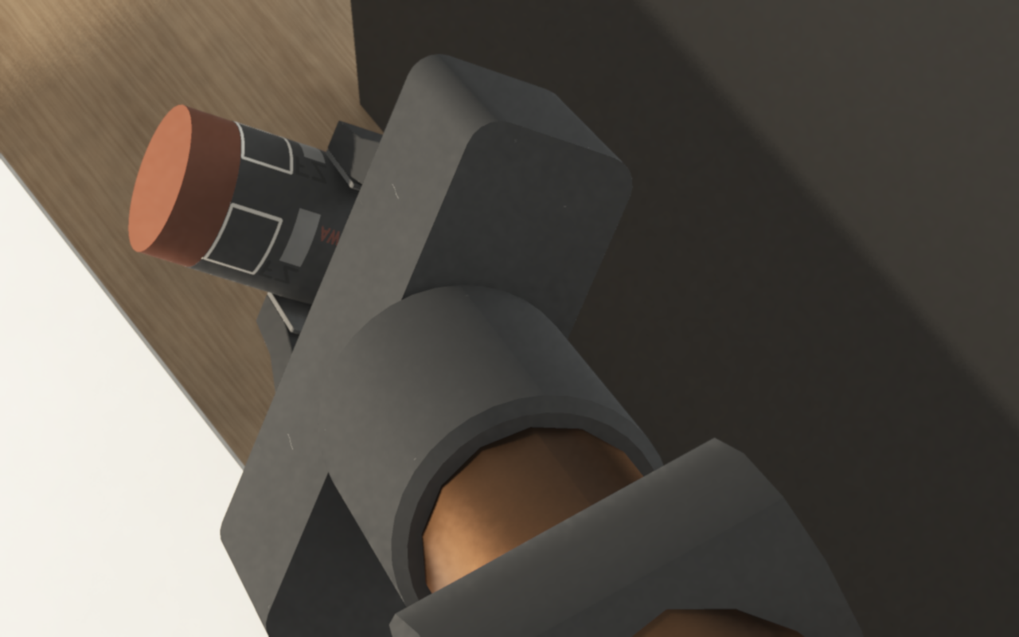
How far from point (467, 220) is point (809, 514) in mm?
1151

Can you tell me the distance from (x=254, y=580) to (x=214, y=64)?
1441 millimetres

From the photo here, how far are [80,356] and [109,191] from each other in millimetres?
956

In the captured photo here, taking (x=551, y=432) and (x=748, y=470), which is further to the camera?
(x=551, y=432)

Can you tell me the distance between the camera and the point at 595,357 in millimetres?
2124

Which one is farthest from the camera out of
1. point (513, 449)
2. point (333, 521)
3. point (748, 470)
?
point (333, 521)

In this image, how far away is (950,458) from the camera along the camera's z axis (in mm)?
1687

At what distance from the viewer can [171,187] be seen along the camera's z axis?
35.92 inches

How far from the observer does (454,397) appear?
758mm

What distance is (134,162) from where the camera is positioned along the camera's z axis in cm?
223.3

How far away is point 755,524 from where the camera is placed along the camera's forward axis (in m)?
0.68

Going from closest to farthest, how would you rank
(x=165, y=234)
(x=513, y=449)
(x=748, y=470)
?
1. (x=748, y=470)
2. (x=513, y=449)
3. (x=165, y=234)

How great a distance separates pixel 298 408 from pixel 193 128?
0.10 m

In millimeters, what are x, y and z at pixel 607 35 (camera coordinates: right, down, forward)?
(52, -150, 1755)

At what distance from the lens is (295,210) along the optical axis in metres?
0.92

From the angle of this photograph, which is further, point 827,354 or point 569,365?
point 827,354

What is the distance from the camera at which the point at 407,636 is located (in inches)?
27.07

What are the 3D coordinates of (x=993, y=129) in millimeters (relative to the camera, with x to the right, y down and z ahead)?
(206, -81, 1416)

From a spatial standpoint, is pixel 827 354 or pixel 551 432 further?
pixel 827 354

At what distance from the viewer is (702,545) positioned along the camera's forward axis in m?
0.67

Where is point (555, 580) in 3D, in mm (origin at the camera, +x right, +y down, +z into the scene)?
(9, 53, 674)

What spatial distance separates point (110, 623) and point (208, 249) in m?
0.35

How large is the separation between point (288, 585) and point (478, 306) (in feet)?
0.30
